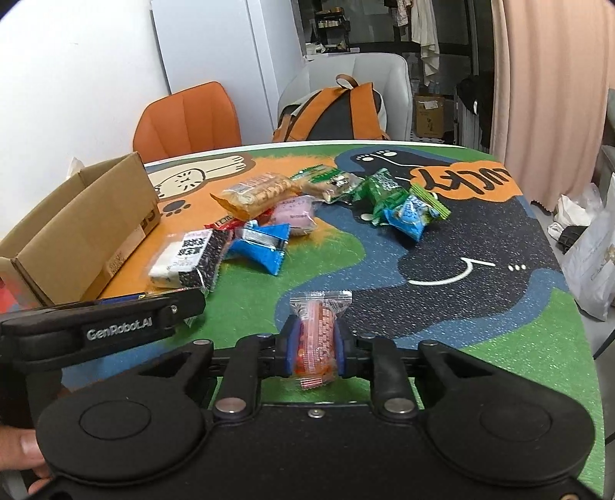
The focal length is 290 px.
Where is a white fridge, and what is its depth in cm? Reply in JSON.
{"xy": [246, 45], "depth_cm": 88.3}
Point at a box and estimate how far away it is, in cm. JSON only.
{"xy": [114, 210], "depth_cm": 24.9}
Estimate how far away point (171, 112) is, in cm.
98.7
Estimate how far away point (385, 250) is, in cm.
23.2
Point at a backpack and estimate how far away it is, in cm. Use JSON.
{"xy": [340, 112], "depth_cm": 70.5}
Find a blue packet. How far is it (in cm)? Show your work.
Location: (263, 245)
Edge pixels: (234, 234), (285, 251)
Size in pixels = sqrt((285 - 234)^2 + (251 - 234)^2) = 54 px
True size ≈ 4.6 cm
Distance from the camera = focal length * true size / size in pixels = 290 * 4.6 / 54 = 24.7 cm
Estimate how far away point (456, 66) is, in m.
2.258
